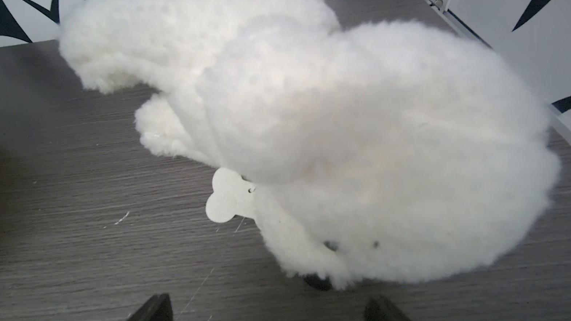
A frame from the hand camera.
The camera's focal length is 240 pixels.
**Left or right of the claw is the white plush at column 314, row 116?**
Right

**In the direction the gripper is pointing, how far off is the white plush at column 314, row 116, in cm?**
0.6 cm

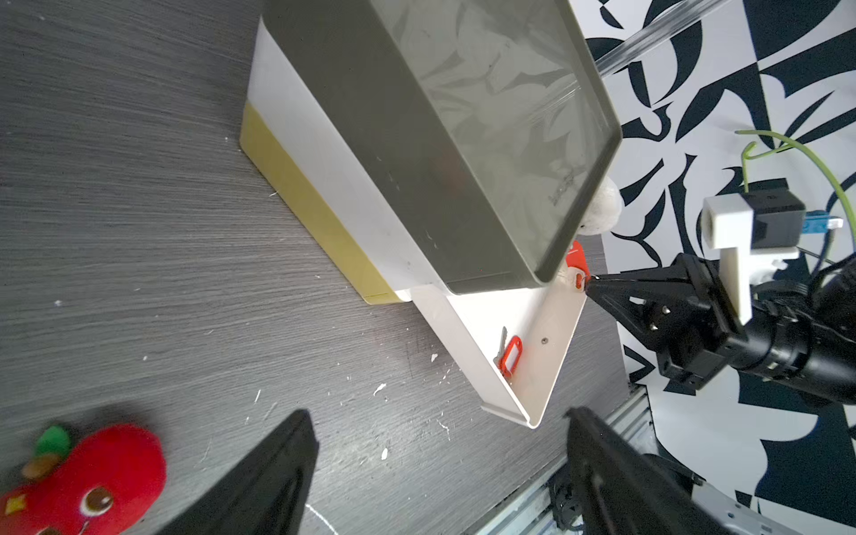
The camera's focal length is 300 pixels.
**Left or right of the claw is the red plush toy at column 87, row 476?**
Left

**In the direction the gripper is pointing, how far off is the red plush toy at column 87, row 476, in cm?**
3.7 cm

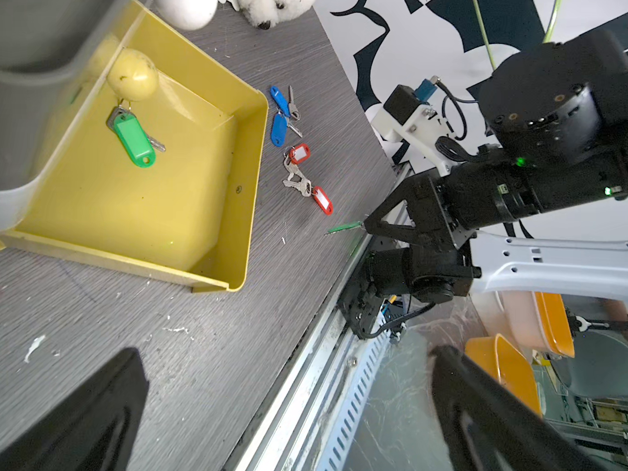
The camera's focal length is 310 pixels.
**Left or right of the claw is the yellow drawer at column 131, row 213?**
Left

**In the direction the gripper is pointing, how far off is the yellow drawer at column 131, row 213, in cm?**
16.9 cm

